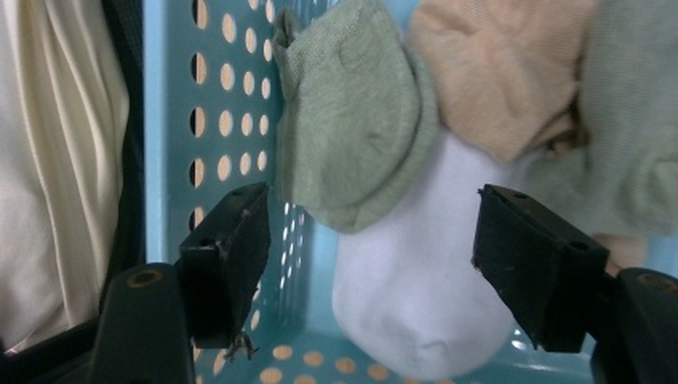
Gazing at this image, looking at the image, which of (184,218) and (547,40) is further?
(547,40)

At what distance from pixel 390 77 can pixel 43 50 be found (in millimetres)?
169

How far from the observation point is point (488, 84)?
0.128 metres

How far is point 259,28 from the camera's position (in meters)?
0.131

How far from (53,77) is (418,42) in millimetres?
174

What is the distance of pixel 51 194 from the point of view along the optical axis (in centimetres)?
17.4

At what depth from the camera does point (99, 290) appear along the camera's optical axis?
222 millimetres

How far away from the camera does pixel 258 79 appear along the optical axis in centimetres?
13.4

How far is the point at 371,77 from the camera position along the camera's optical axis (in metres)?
0.135

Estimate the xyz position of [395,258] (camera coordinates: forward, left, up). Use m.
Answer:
(0.143, -0.024, -0.027)

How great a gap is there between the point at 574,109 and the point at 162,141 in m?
0.139

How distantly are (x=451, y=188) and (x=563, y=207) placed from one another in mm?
38

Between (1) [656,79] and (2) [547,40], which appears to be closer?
(1) [656,79]

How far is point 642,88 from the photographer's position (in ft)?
0.330

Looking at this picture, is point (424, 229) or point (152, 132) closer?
point (152, 132)

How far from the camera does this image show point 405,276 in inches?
5.71

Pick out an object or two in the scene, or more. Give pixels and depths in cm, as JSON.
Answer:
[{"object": "beige sock", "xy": [502, 72], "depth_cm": 12.9}, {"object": "green sock", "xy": [352, 120], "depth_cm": 13.8}]

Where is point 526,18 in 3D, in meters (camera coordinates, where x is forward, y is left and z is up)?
(0.134, -0.074, 0.068)
